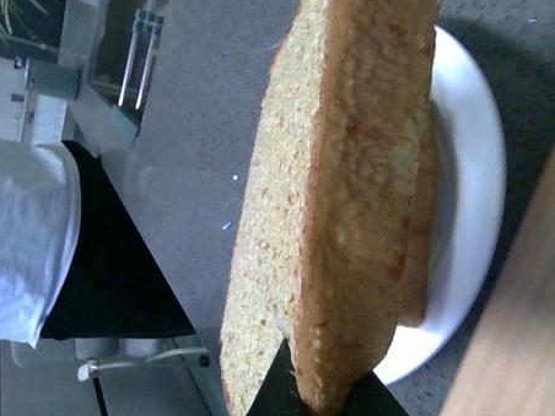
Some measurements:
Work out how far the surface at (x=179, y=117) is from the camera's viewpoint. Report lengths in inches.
23.2 inches or so.
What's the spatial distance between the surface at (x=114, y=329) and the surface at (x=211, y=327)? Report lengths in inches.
Straight line: 18.9 inches.
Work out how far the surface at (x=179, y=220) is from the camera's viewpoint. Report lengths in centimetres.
The depth is 54.7 centimetres.
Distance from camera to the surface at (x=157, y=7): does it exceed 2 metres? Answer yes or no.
no
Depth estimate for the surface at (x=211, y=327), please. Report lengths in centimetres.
It's about 44.3 centimetres away.
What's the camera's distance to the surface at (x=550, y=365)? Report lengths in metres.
About 0.179 metres.
